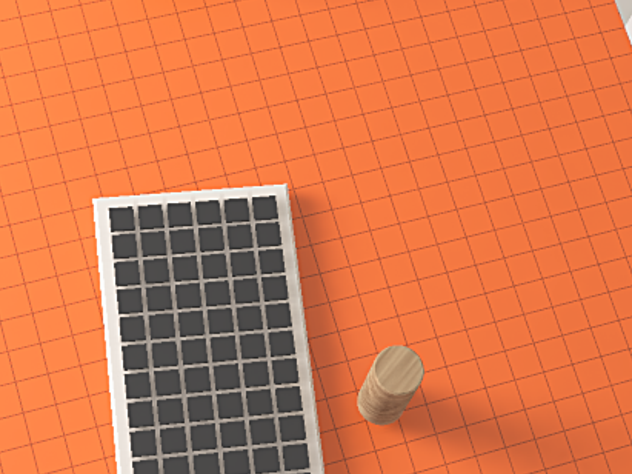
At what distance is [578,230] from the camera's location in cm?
112.1

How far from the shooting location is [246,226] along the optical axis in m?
1.078

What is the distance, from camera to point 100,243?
106.6cm

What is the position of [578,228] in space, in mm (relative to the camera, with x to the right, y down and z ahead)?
(184, -6, 1121)

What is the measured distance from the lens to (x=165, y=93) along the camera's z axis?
44.27 inches

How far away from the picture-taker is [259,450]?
1.026m

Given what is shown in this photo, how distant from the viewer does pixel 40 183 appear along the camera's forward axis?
1.092 meters

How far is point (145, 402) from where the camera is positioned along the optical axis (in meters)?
1.029

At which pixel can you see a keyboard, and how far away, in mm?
[220, 471], 1021 mm

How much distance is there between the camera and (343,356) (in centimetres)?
107.1

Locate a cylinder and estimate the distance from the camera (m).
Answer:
(389, 385), 0.984 m
